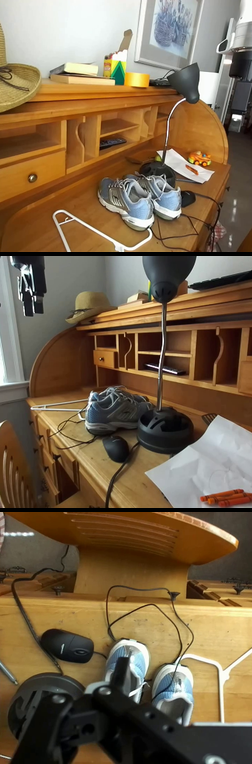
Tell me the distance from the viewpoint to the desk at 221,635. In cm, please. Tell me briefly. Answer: About 52.4 centimetres.
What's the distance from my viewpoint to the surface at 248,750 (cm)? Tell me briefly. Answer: That's 8.1 centimetres.
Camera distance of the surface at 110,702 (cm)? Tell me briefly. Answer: That's 10.8 centimetres.
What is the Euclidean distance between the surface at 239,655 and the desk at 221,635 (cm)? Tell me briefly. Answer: Around 6.5 centimetres.
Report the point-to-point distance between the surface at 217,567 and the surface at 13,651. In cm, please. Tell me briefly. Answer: Straight line: 99.9 centimetres.
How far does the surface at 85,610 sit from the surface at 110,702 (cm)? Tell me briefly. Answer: About 43.1 centimetres.
